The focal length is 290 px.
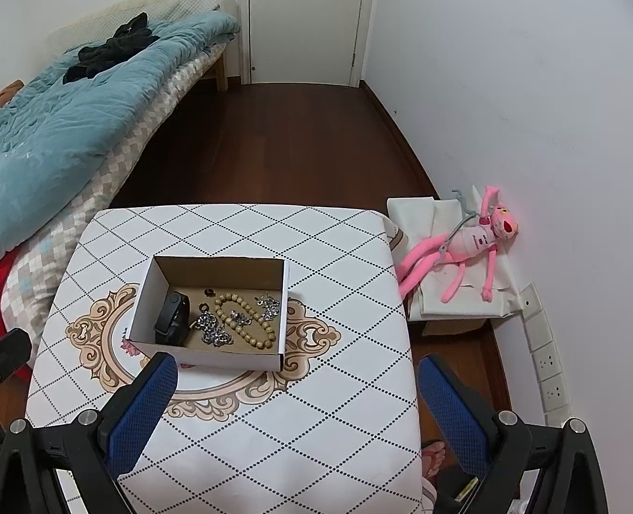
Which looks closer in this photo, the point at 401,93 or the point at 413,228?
the point at 413,228

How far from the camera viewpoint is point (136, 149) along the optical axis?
65.2 centimetres

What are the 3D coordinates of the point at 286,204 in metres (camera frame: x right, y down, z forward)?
(-0.117, -0.213, 1.150)

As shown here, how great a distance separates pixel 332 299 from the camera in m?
0.398

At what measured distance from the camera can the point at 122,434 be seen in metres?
0.057

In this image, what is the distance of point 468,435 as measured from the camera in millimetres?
66

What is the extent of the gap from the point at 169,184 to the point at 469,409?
1.356 metres

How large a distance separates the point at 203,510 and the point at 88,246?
46.4 centimetres

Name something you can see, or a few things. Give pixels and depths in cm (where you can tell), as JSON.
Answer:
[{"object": "open white cardboard box", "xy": [143, 309], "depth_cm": 29.8}, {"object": "pink plush toy", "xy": [468, 239], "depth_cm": 74.9}, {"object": "tan bead bracelet", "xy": [247, 322]}, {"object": "black wristband", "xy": [171, 317], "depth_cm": 30.2}, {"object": "patterned tablecloth", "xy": [261, 460], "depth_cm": 26.2}]

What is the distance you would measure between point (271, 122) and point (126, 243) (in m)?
1.369

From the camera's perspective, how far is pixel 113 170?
0.558 metres

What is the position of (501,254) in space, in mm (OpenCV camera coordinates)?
(542, -13, 726)

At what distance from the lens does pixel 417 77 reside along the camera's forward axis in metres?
1.172

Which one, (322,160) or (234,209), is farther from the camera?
(322,160)

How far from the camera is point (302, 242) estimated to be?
0.455m

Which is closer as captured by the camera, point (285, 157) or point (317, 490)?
point (317, 490)

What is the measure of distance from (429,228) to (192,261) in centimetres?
72.8

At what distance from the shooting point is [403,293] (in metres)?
0.705
